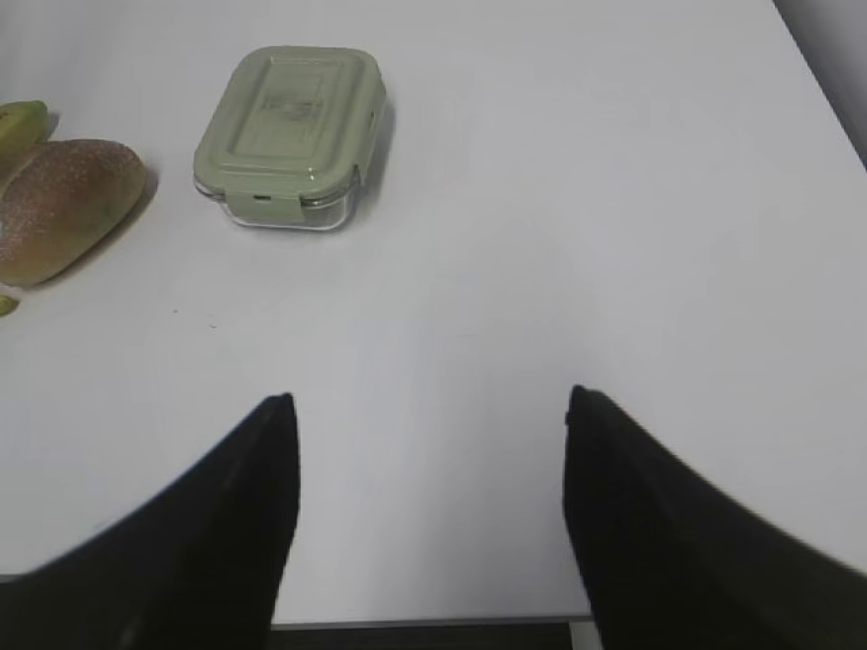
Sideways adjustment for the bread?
I'd say 8.4 inches to the left.

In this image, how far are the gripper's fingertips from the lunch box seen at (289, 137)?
I estimate 13.1 inches.

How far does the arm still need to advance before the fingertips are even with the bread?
Approx. 11.6 inches.

